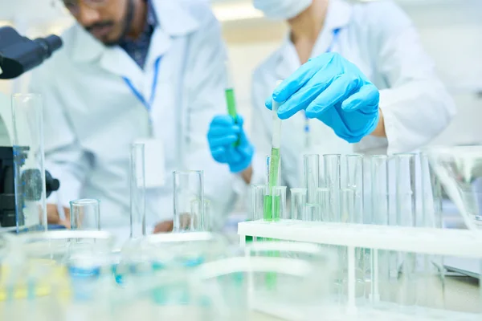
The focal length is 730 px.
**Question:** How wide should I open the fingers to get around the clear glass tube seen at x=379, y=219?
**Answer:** Roughly 1.6 centimeters.

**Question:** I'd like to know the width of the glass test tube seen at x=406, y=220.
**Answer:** Roughly 1.7 centimeters.

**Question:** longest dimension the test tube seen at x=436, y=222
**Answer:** Roughly 14.8 centimeters.

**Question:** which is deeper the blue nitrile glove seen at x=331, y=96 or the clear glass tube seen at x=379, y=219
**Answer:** The blue nitrile glove.

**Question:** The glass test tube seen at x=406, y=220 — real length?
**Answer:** Roughly 14.7 centimeters.

